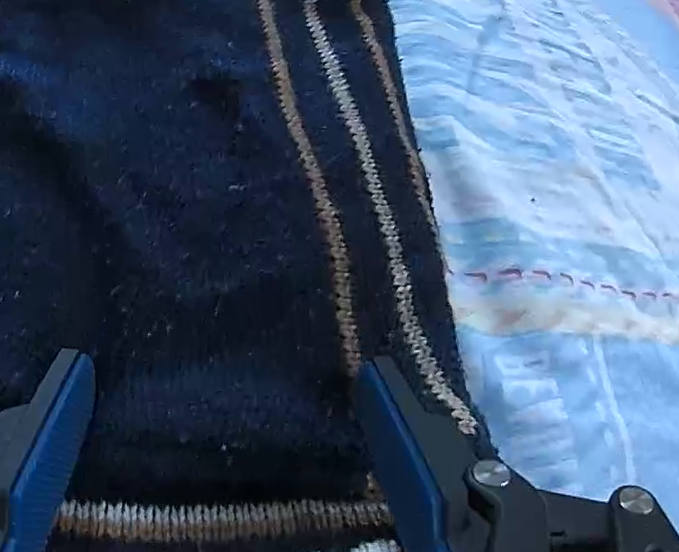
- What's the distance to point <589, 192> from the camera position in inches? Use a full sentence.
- Seen from the camera, point <589, 192> lies at a depth of 8.3 inches.
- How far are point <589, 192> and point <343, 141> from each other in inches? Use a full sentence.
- Going straight from point <589, 192> to point <343, 141> covers 4.9 inches.
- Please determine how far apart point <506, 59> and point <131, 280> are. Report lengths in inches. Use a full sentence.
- The straight-line distance between point <506, 59> and point <131, 280> is 8.5 inches.
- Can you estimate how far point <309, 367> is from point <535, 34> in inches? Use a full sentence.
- distance from point <535, 34> to point <309, 367> is roughly 9.8 inches
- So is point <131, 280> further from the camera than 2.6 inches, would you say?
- Yes
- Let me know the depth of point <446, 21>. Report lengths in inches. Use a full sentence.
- Point <446, 21> has a depth from the camera of 9.7 inches.
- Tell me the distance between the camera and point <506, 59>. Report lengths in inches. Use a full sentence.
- The distance between the camera and point <506, 59> comes out to 9.6 inches.
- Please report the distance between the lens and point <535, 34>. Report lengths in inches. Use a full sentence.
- The camera sees point <535, 34> at a depth of 10.6 inches.
